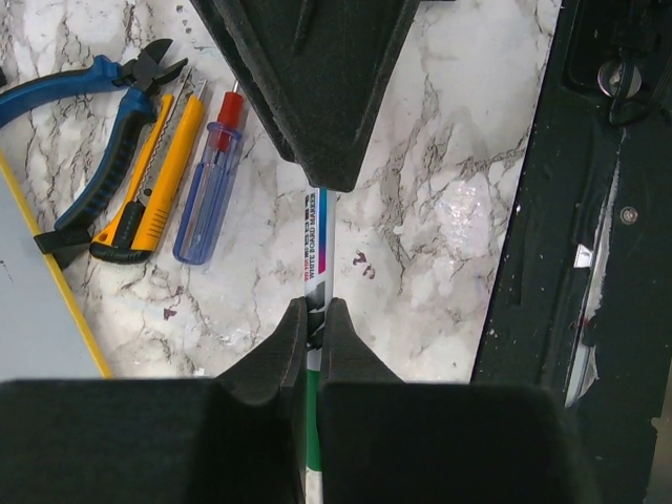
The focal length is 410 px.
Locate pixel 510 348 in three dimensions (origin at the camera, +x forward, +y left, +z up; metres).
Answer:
(0.277, -0.116, -0.062)

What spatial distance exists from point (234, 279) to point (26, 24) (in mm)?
249

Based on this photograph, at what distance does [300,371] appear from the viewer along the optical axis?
3.55 inches

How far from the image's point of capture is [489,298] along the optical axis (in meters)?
0.280

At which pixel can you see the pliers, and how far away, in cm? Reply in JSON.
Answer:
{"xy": [119, 143], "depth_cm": 27.5}

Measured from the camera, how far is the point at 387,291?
281 mm

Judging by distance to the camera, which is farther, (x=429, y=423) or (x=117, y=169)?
(x=117, y=169)

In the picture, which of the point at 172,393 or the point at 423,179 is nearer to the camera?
the point at 172,393

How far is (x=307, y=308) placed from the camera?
13.6cm

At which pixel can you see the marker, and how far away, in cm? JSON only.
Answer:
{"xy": [317, 246], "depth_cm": 13.9}

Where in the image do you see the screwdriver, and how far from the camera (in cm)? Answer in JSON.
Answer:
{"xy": [211, 177], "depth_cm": 27.3}

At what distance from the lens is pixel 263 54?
0.106 metres

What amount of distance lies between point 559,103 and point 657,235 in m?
0.115

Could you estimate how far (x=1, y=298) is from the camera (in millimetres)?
231

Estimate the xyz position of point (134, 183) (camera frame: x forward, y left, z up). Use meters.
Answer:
(0.275, 0.138, 0.050)

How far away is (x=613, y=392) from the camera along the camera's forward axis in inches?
10.64

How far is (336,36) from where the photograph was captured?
107mm

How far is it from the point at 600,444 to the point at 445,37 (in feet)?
0.989

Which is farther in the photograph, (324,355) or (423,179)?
(423,179)

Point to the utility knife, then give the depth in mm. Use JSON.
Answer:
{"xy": [158, 177], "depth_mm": 275}
